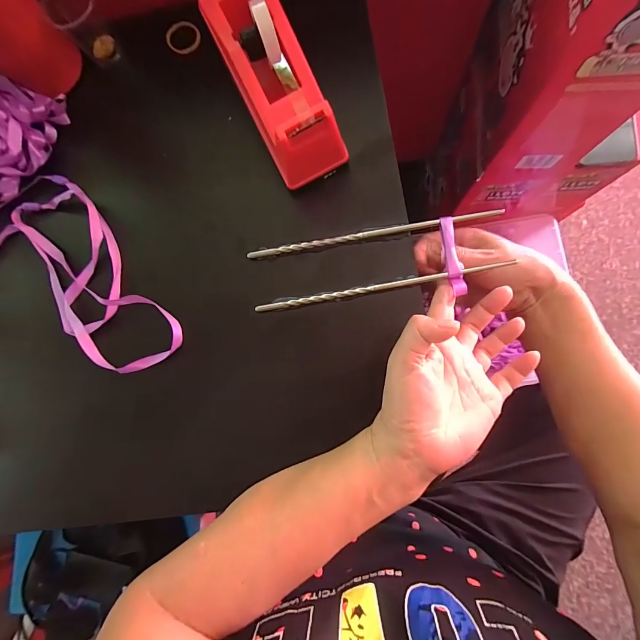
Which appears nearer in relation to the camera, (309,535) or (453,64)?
(309,535)

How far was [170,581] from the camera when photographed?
24.1 centimetres

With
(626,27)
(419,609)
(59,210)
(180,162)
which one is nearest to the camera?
(419,609)

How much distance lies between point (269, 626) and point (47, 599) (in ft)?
2.31

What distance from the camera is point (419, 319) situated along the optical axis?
0.767 feet

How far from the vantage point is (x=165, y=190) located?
421 millimetres

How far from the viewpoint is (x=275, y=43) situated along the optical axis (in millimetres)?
255

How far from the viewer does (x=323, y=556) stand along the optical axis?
0.25 m

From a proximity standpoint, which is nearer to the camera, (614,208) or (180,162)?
(180,162)

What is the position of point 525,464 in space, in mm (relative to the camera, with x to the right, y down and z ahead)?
(288, 203, 473)

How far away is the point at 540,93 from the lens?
1.032 ft

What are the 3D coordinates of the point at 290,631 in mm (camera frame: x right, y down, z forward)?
(-19, 203, 220)

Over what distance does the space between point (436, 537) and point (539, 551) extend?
18.2 centimetres

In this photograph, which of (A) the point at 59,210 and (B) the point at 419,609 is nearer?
(B) the point at 419,609

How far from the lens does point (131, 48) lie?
0.36 metres

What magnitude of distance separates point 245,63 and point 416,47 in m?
0.34

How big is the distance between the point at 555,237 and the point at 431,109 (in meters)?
0.33

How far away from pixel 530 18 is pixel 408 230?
0.843 ft

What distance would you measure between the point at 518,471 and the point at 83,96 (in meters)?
0.70

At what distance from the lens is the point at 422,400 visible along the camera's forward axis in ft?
0.75

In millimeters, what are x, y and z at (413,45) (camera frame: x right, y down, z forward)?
(131, -385, 474)

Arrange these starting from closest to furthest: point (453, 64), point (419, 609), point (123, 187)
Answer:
1. point (419, 609)
2. point (123, 187)
3. point (453, 64)

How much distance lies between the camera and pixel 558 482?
457 millimetres
